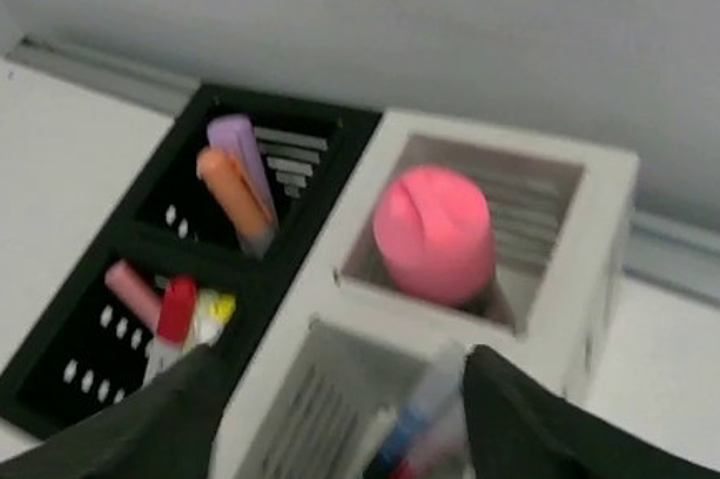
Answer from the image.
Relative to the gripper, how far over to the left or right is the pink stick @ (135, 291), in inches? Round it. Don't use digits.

Four inches left

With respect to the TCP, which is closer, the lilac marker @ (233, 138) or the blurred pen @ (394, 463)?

The blurred pen

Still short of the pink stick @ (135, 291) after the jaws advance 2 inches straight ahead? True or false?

True

